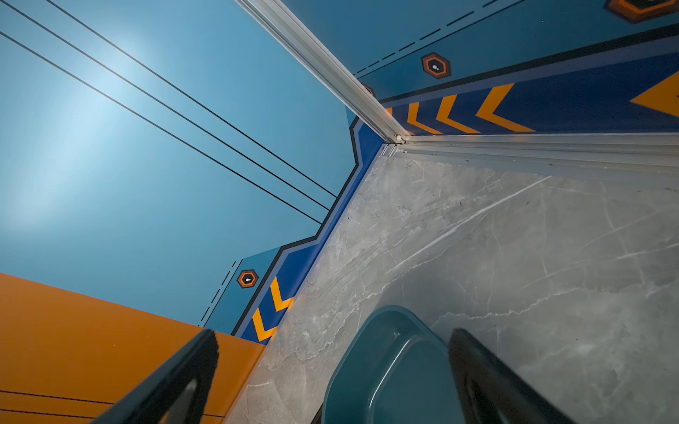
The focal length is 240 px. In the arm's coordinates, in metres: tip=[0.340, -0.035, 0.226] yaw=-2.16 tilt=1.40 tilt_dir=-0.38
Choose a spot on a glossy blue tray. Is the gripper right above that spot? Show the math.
Glossy blue tray: pixel (392, 383)
Spot straight below the gripper: (540, 409)
Error right in the image ≈ -0.136 m
Error up in the image ≈ 0.039 m
Image right, in the arm's axes = (cos(yaw), sin(yaw)) = (cos(-2.16), sin(-2.16)) = (-0.556, -0.831)
Image up, in the arm's axes = (-sin(yaw), cos(yaw)) = (0.831, -0.556)
Move = error right × image right + error up × image up = -0.136 × (-0.556, -0.831) + 0.039 × (0.831, -0.556) = (0.108, 0.091) m
Goal = tip + move = (0.340, -0.035) + (0.108, 0.091) = (0.448, 0.056) m
Length of the move = √(0.108² + 0.091²) = 0.141 m
Lined up (within 0.02 m)? 0.141 ≥ 0.02, so no
